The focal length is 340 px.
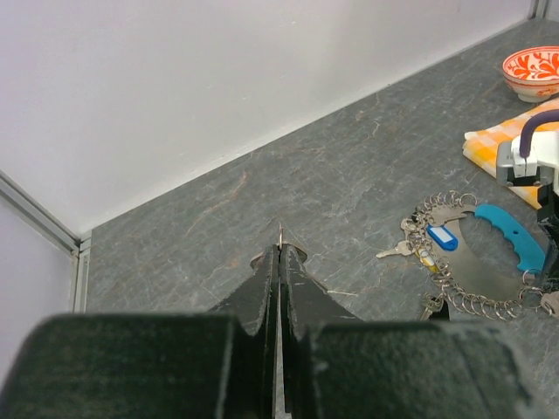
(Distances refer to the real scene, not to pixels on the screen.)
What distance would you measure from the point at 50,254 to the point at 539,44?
107.9 cm

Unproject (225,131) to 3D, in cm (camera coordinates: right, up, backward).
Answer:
(-12.3, 16.7, -71.8)

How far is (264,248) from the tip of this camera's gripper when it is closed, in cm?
39.5

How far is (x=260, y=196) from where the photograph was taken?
0.63m

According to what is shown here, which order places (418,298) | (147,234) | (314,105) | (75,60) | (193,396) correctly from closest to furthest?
(193,396) < (418,298) < (75,60) < (147,234) < (314,105)

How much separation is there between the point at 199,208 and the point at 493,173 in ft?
1.63

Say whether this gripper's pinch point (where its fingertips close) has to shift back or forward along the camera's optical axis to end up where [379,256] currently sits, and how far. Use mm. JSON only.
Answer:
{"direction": "forward", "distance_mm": 323}

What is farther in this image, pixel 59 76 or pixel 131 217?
pixel 131 217

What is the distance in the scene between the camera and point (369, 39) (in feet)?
2.32

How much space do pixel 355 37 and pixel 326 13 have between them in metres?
0.09

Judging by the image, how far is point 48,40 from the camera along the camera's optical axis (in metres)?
0.53

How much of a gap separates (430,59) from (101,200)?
783mm

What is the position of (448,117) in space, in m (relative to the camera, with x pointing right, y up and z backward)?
(0.301, 0.172, -0.625)

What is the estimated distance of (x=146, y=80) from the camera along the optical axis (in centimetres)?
60.7

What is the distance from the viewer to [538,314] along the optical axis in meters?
0.37

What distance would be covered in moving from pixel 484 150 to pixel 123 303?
2.032ft

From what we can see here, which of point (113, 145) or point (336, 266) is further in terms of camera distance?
point (113, 145)

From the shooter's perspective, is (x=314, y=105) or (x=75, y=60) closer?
(x=75, y=60)

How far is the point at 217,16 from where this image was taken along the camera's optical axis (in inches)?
23.07

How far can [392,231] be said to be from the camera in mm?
493

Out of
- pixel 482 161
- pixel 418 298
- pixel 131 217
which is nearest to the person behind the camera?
pixel 418 298

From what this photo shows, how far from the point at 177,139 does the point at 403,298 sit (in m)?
0.52

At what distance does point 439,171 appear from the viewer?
544mm

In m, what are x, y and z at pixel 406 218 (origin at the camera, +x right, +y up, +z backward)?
(0.179, -0.011, -0.501)

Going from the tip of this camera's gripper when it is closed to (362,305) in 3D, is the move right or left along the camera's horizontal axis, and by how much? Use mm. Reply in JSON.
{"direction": "right", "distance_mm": 100}

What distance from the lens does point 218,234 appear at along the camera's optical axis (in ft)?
1.94

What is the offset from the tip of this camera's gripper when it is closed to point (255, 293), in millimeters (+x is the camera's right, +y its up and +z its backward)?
(-6, -4, 56)
